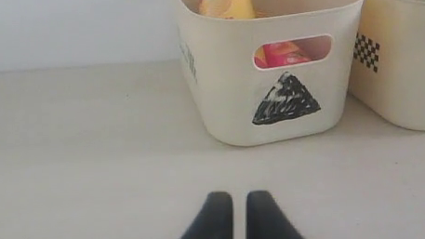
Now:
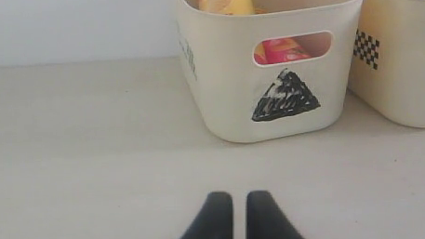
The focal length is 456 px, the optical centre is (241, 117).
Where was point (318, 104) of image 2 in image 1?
[319, 107]
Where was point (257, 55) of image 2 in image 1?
[257, 58]
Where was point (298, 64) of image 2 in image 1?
[299, 68]
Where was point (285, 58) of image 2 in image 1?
[286, 61]
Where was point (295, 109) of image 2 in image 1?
[295, 112]
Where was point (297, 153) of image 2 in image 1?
[297, 156]
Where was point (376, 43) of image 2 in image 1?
[376, 46]
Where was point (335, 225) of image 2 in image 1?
[336, 228]
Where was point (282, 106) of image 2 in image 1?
[282, 109]
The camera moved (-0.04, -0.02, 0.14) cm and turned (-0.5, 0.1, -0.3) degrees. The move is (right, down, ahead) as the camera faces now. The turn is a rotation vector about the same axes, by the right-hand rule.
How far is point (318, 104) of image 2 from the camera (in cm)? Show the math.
Match in image 1: (319, 107)
Lens distortion: small
Without the rotation = (319, 107) rotated by (0.5, -0.1, 0.3) degrees = (318, 103)
Disparity in y = 103 - 104 = -1 px, too small to triangulate
Estimated depth ≈ 47.3 cm
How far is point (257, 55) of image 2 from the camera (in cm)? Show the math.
Match in image 1: (257, 58)
Lens distortion: small
Without the rotation = (257, 58) rotated by (0.5, -0.1, 0.3) degrees = (257, 54)
Disparity in y = 54 - 55 = -1 px, too small to triangulate
Estimated depth ≈ 47.3 cm
